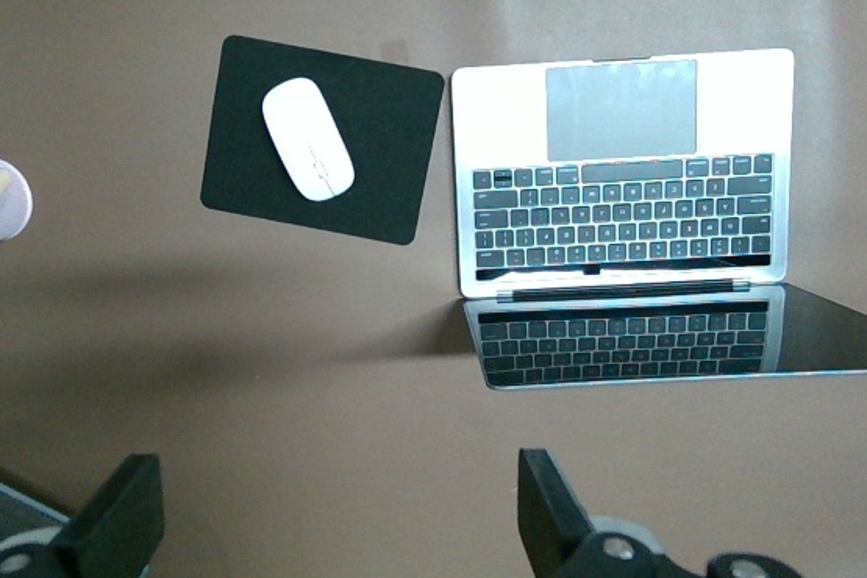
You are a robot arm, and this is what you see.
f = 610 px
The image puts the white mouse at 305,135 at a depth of 539 mm.
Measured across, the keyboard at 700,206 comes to 95 mm.
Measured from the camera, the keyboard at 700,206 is 553 mm away.
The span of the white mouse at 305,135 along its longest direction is 111 mm.
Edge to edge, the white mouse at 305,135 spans 56 mm.
